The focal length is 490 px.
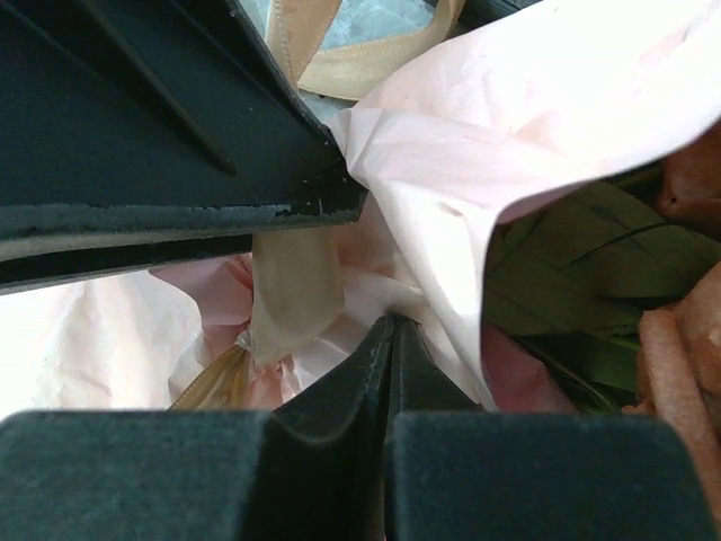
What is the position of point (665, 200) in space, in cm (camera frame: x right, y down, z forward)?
(6.9, -1.6, 10.3)

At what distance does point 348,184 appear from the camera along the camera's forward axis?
11.2cm

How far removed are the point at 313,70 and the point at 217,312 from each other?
8.7cm

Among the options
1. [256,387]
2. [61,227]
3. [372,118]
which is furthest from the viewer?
[256,387]

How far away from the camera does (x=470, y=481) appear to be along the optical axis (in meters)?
0.030

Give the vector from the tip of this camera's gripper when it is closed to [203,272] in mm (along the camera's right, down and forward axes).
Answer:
(-58, -17, 6)

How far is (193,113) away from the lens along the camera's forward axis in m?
0.089

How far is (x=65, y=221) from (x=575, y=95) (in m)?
0.091

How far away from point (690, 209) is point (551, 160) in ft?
0.127

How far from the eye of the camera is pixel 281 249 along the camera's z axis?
0.394 feet

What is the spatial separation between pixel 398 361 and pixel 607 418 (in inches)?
2.98

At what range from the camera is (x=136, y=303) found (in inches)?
6.50

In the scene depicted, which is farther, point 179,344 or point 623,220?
point 179,344

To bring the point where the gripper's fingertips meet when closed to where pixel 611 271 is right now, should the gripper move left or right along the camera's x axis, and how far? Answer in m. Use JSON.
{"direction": "right", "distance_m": 0.049}

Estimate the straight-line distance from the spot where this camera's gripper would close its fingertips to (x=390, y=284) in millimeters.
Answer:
21

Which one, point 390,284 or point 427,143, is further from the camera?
point 390,284

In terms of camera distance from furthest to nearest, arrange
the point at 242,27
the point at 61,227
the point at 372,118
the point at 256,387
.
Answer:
the point at 256,387
the point at 372,118
the point at 242,27
the point at 61,227

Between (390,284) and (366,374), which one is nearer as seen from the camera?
(366,374)

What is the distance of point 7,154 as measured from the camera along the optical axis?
2.76 inches

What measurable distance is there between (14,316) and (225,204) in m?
0.150

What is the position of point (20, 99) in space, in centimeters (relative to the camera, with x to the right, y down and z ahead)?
(-4.6, -2.3, 7.2)

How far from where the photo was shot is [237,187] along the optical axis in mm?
94

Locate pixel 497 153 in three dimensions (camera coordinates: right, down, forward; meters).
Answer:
(0.027, -0.023, 0.093)

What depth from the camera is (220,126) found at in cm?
9.3

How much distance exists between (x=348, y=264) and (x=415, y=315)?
0.024m

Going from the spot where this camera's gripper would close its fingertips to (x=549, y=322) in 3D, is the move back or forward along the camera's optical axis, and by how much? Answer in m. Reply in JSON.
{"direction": "back", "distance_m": 0.033}

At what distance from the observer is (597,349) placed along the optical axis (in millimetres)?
113
